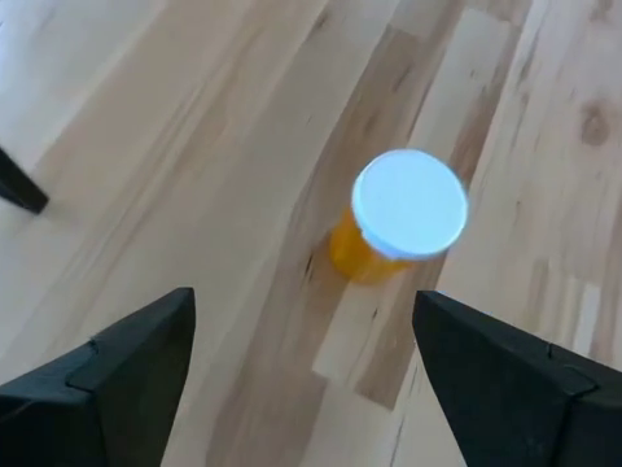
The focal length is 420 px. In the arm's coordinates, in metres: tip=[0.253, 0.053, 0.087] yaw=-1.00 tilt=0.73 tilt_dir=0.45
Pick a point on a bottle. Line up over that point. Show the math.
Bottle: at (407, 214)
Spot straight below the gripper: (275, 353)
Error right in the picture ≈ 0.044 m
Error up in the picture ≈ 0.044 m
Picture right, in the arm's axes = (cos(yaw), sin(yaw)) = (cos(-1.00), sin(-1.00)) = (0.540, -0.841)
Picture up, in the arm's axes = (-sin(yaw), cos(yaw)) = (0.841, 0.540)
Move = error right × picture right + error up × picture up = 0.044 × (0.540, -0.841) + 0.044 × (0.841, 0.540) = (0.061, -0.013) m
New position = tip + move = (0.253, 0.053) + (0.061, -0.013) = (0.314, 0.040) m
Distance to move = √(0.061² + (-0.013)²) = 0.062 m
Lined up to begin with (within 0.02 m)? 0.062 ≥ 0.02, so no
